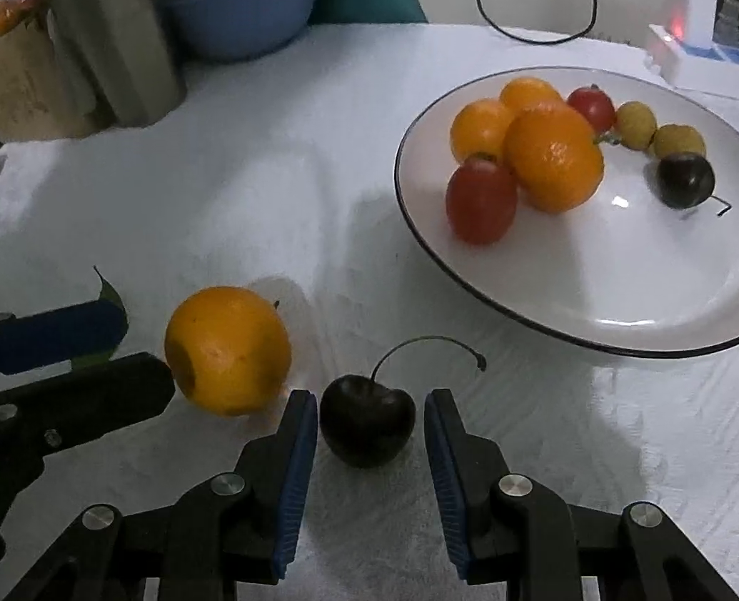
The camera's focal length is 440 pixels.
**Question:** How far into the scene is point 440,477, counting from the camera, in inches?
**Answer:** 3.7 in

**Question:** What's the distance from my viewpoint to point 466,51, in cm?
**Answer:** 29.0 cm

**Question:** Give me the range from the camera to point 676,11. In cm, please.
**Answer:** 21.0 cm

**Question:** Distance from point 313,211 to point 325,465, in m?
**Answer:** 0.119 m

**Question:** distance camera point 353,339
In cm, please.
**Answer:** 15.8 cm

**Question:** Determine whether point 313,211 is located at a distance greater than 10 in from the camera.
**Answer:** No

